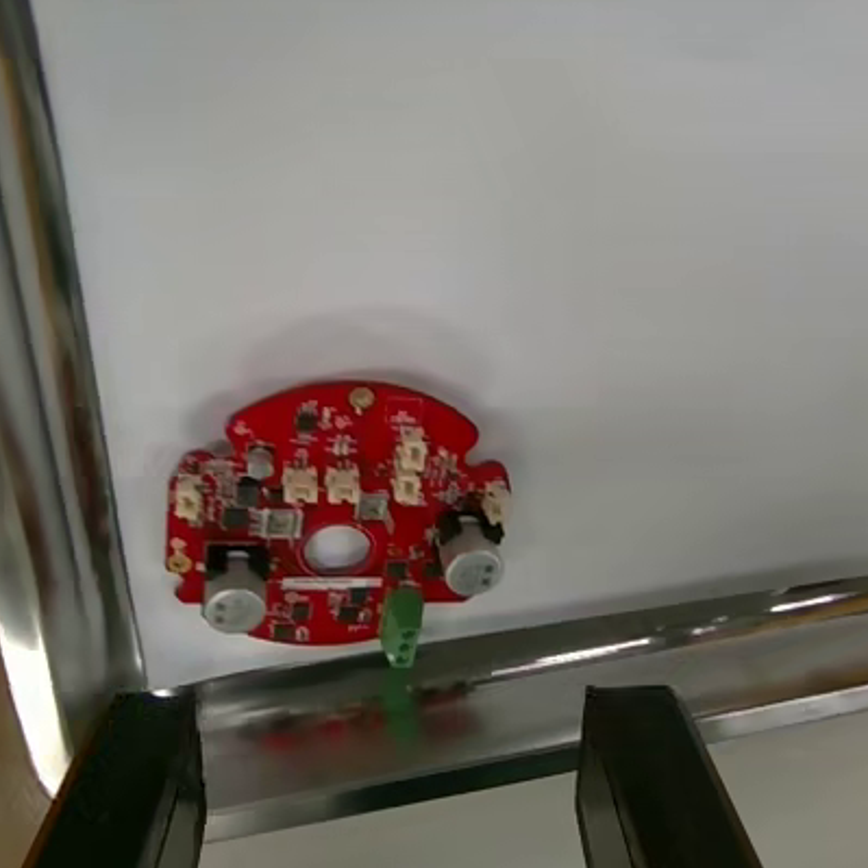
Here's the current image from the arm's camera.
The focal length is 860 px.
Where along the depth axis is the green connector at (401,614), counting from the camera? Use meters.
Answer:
It's 0.237 m away.
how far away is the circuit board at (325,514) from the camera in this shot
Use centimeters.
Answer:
The circuit board at (325,514) sits about 22.7 cm away.
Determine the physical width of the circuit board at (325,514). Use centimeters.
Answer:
roughly 8.6 cm
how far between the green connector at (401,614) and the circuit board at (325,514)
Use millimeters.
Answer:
~38 mm
